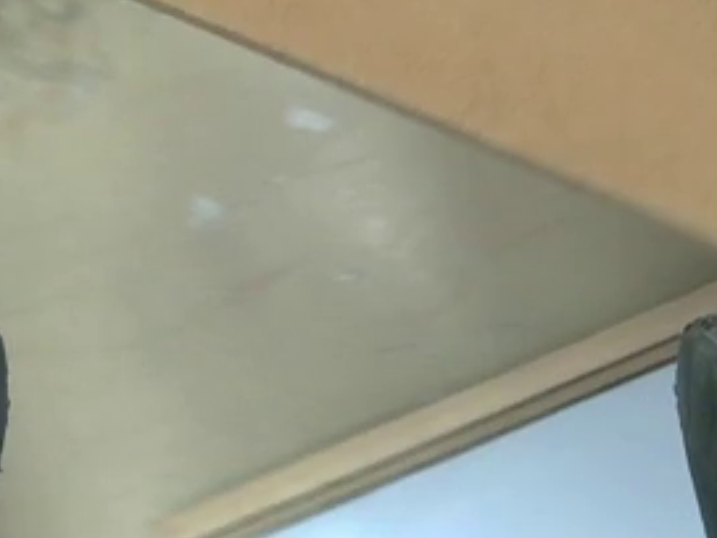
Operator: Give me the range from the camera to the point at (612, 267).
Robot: About 51.8 cm from the camera.
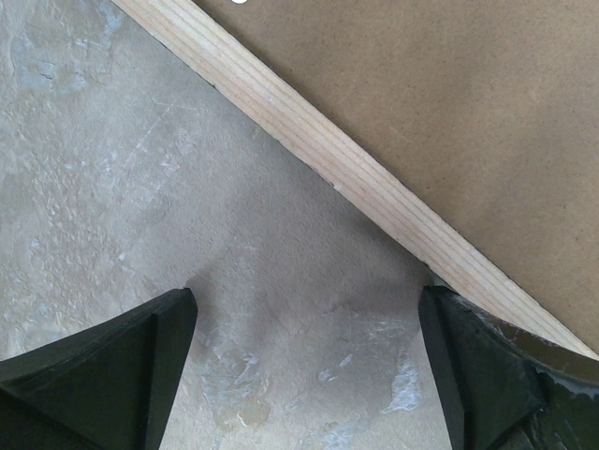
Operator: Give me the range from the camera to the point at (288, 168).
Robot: About 13.9 cm from the camera.
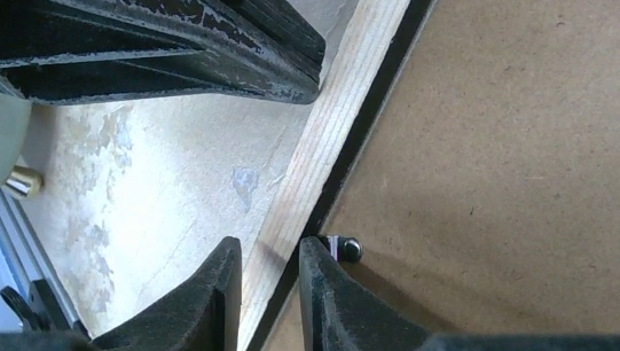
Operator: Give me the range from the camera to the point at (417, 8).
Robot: About 12.2 cm from the camera.
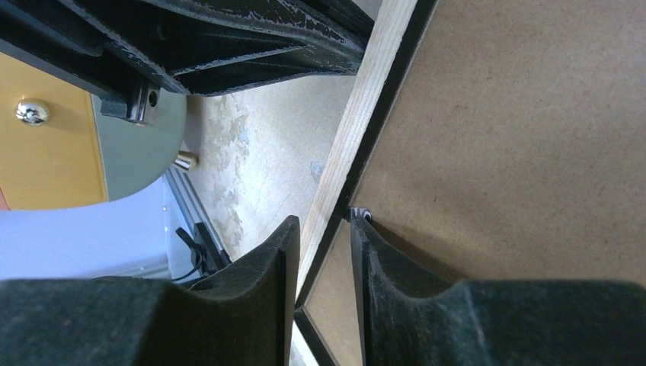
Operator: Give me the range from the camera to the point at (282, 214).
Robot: About 23.9 cm from the camera.
